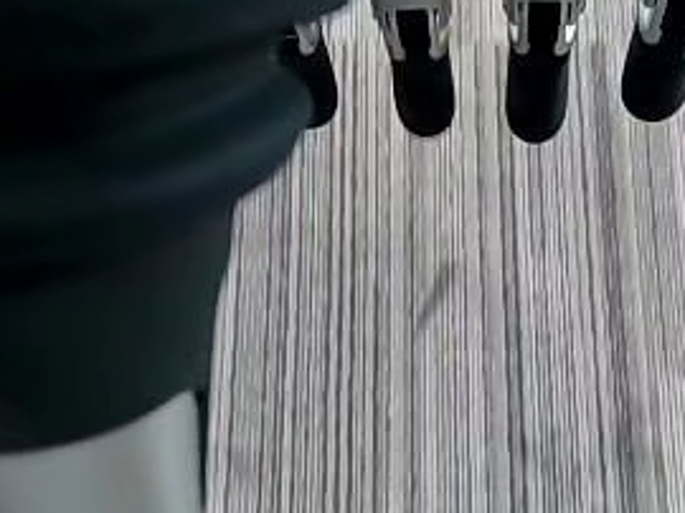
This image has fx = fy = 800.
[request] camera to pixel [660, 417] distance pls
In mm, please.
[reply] About 463 mm from the camera.
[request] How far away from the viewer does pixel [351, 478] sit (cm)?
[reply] 46.4 cm from the camera.
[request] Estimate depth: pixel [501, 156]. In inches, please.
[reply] Around 20.6 in.
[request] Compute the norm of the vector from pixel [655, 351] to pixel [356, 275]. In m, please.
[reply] They're about 0.194 m apart.
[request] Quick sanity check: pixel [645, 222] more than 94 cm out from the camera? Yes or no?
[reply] no
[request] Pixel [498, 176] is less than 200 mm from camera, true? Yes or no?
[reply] no
